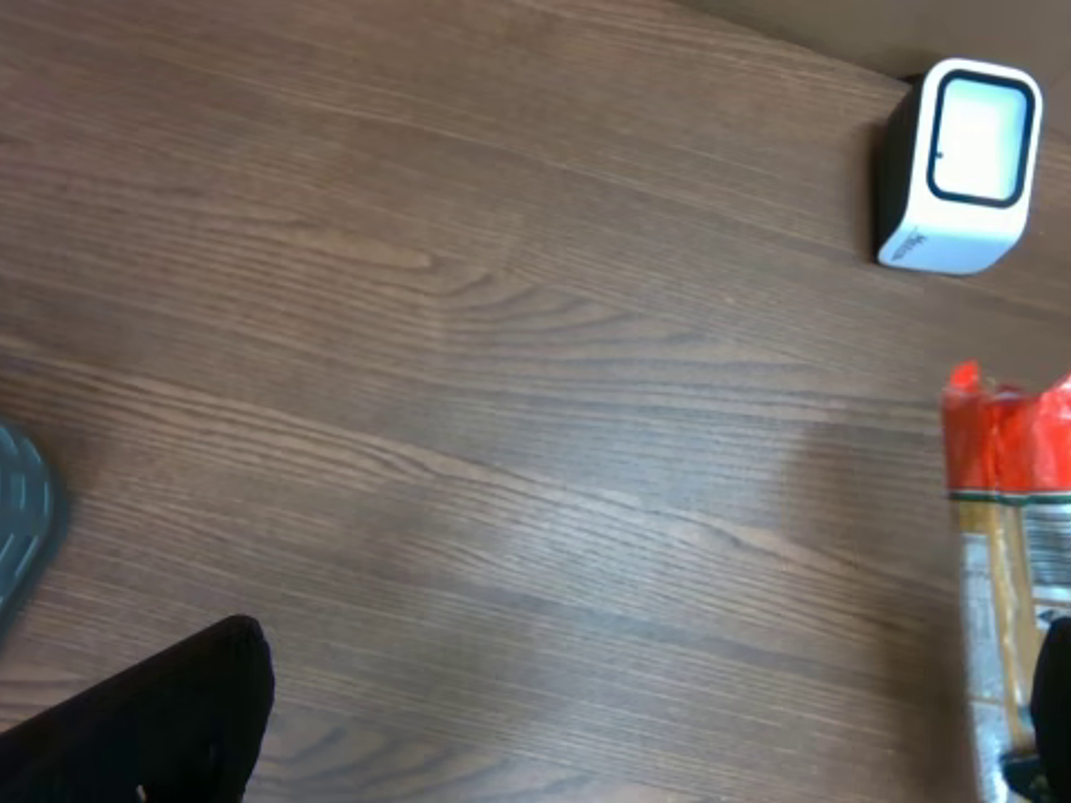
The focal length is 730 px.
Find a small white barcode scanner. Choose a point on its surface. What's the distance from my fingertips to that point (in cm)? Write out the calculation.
Where the fingertips would meet: at (635, 660), depth: about 9.5 cm
Small white barcode scanner: at (953, 179), depth: about 47.7 cm
Ahead = object depth - fingertip depth = 47.7 - 9.5 = 38.2 cm
Right of the fingertips: about 20.7 cm
Down from the fingertips: about -18.2 cm
Straight-line distance = sqrt(ahead^2 + right^2 + down^2) = sqrt(38.2^2 + 20.7^2 + (-18.2)^2) = 47.1 cm
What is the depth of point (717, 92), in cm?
53.6
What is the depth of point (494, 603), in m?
0.427
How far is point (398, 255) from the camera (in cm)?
46.3
